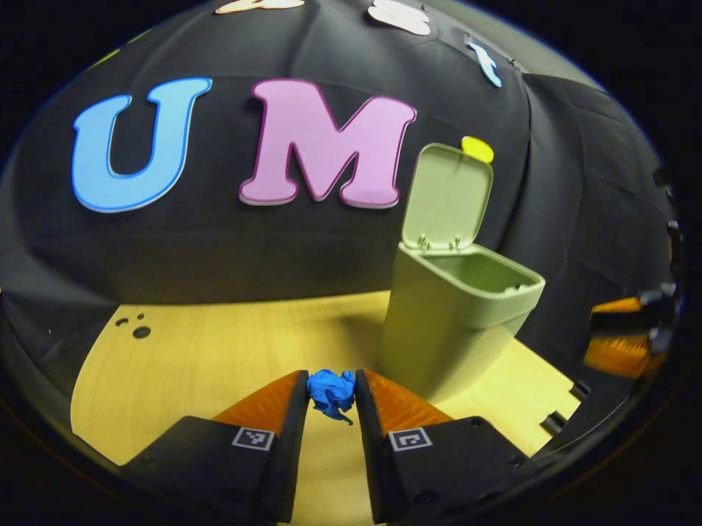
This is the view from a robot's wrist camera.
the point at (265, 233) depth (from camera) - 48 centimetres.
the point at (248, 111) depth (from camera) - 32 centimetres.
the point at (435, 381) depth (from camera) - 30 centimetres.
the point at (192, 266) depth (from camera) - 46 centimetres.
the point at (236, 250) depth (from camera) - 48 centimetres.
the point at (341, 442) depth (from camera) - 26 centimetres.
